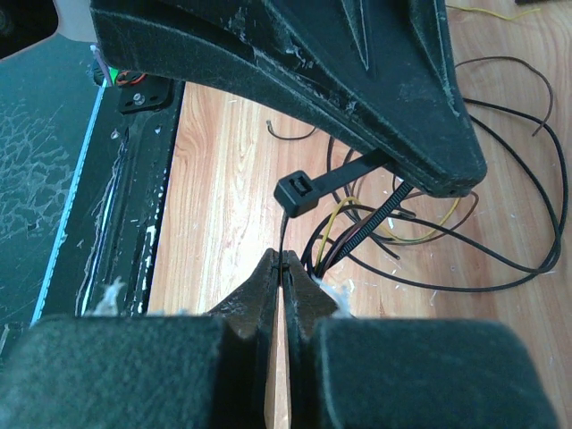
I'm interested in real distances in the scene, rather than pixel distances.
line length point (543, 142) to point (264, 142): 22.7 cm.
point (264, 142) observed depth: 33.5 cm.
point (178, 207) to point (104, 91) dist: 22.7 cm.
closer to camera (point (104, 91) vs point (178, 207)): Point (178, 207).
point (517, 203) range from camera: 24.7 cm.
sensor-to-point (336, 197) distance: 28.8 cm.
depth of point (345, 68): 8.7 cm.
point (543, 142) distance from lens: 25.6 cm.
